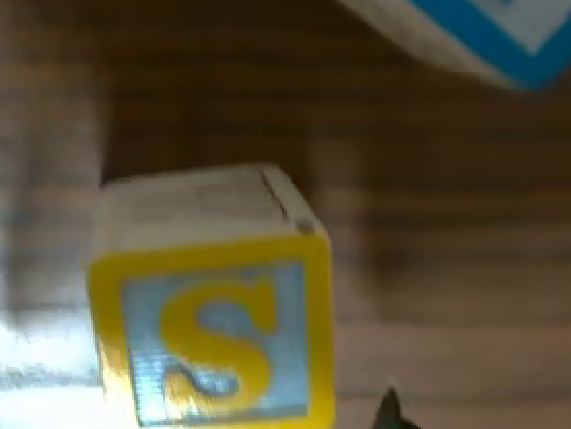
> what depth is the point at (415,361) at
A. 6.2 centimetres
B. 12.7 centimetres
B
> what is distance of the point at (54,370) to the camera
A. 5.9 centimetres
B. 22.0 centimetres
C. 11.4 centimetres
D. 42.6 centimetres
C
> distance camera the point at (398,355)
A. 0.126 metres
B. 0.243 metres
A
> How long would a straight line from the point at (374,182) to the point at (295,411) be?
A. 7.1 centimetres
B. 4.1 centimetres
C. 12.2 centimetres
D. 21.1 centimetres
B
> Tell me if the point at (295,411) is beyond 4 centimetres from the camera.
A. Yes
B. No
A
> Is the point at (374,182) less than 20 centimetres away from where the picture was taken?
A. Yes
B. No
A
